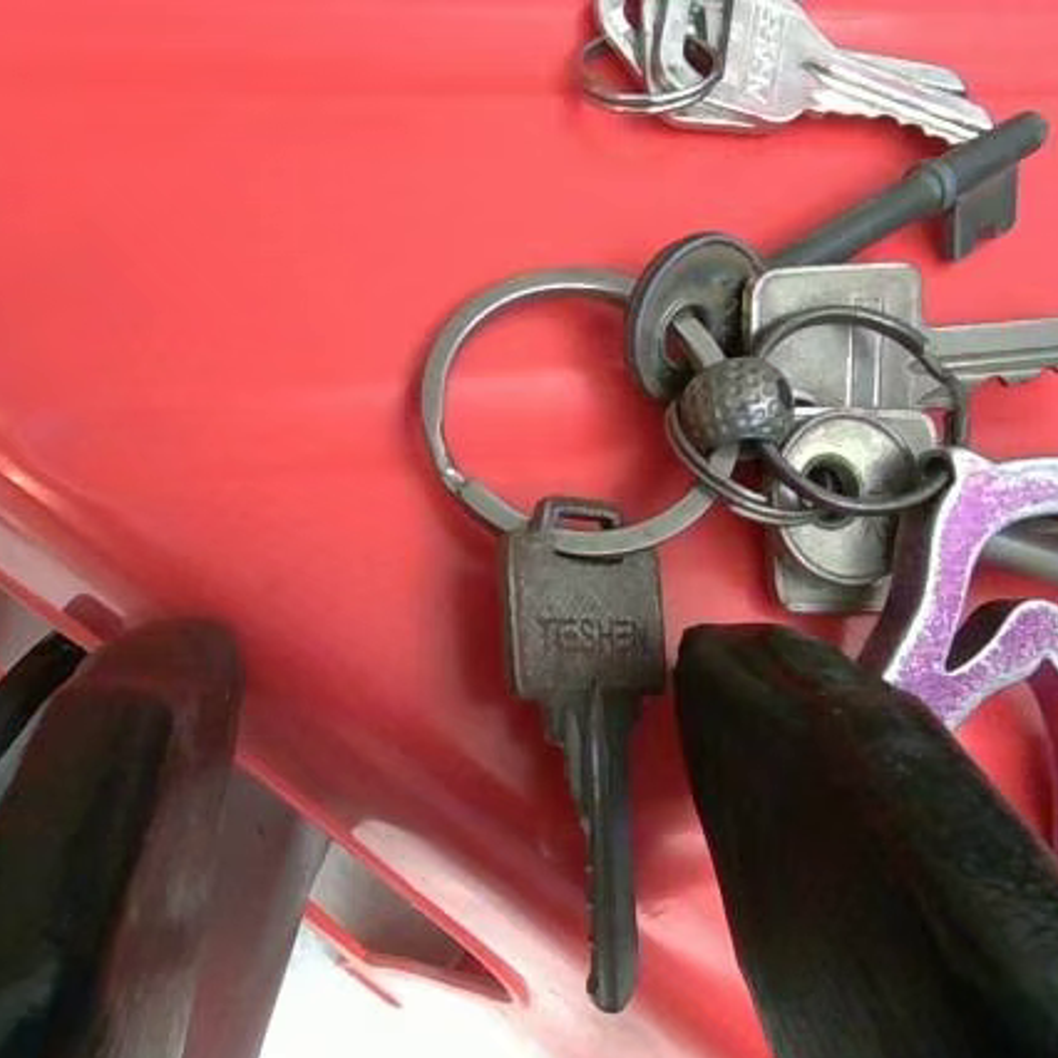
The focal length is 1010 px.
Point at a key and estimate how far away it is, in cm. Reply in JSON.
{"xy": [584, 619], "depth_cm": 9.9}
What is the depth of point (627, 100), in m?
0.122
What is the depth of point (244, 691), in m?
0.103
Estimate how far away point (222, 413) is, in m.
0.106
